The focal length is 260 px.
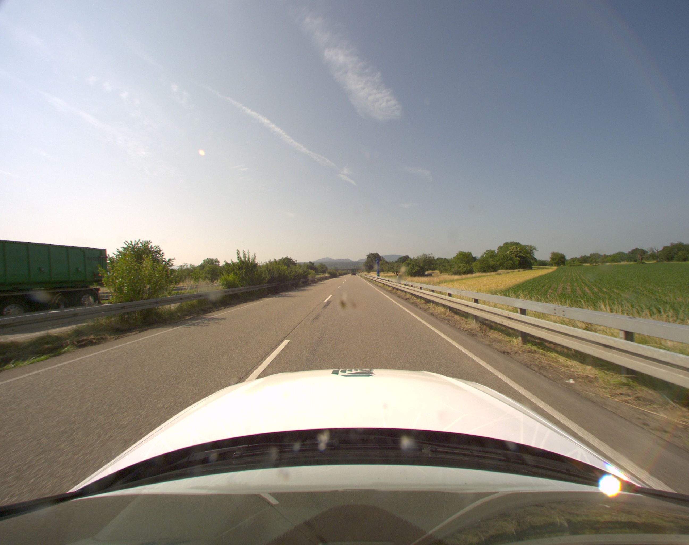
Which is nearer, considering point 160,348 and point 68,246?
point 160,348

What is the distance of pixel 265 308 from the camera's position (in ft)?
36.9

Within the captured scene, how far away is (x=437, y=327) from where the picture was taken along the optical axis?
699 centimetres

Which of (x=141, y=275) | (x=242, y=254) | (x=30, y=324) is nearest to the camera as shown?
(x=30, y=324)

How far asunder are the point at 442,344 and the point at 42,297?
16259 millimetres

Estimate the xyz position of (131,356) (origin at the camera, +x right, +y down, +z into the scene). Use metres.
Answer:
(-4.13, 1.60, 4.87)

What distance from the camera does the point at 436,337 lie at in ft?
19.8

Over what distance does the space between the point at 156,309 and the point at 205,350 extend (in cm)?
585

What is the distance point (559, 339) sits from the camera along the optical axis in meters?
3.90

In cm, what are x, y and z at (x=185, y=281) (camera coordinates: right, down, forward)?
(-712, 47, 1123)

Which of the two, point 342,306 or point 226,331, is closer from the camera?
point 226,331

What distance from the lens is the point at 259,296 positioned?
59.7 feet

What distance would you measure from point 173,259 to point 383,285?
159 ft

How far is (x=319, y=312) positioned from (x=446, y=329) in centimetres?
480

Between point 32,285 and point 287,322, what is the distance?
41.2ft

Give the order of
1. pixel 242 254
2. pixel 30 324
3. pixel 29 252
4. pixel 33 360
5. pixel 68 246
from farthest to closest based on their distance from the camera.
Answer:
pixel 242 254, pixel 68 246, pixel 29 252, pixel 30 324, pixel 33 360

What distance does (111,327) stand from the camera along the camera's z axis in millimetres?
7569

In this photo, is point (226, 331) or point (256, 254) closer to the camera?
point (226, 331)

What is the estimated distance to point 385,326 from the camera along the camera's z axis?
716 cm

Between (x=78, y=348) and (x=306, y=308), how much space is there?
690 cm

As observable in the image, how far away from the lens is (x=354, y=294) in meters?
18.2

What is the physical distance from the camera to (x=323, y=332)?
21.6 feet

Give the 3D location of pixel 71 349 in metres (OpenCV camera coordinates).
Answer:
(-6.04, 1.68, 5.61)
